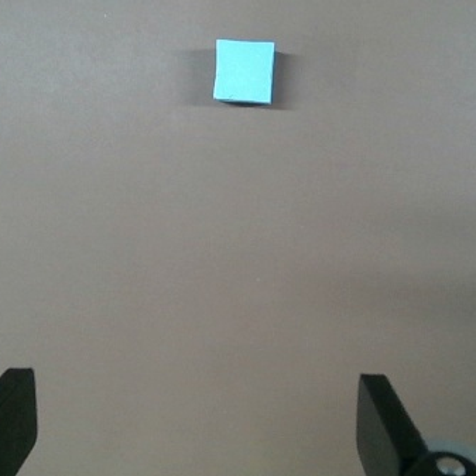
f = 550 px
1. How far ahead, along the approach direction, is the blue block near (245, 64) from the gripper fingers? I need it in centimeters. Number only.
40.2
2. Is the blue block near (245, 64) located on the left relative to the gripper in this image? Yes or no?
No.
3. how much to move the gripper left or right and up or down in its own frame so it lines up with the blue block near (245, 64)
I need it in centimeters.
right: 2.3, then up: 16.2
